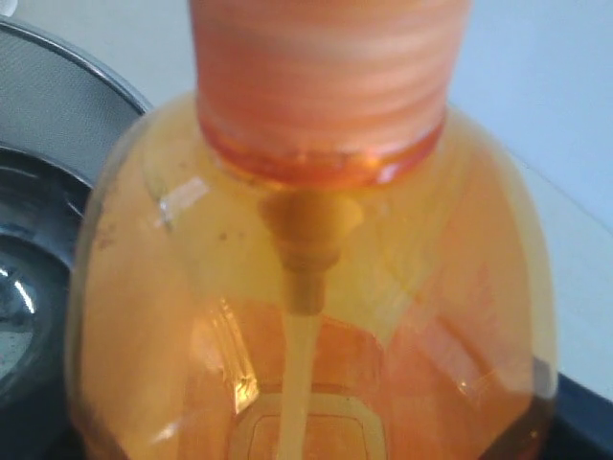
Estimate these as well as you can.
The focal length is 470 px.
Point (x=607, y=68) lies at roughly 35.2 centimetres from the camera.
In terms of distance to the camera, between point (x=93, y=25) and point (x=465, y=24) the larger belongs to point (x=465, y=24).
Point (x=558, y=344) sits 37.3 centimetres from the camera.
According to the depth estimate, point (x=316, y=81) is 39.2 centimetres from the camera.
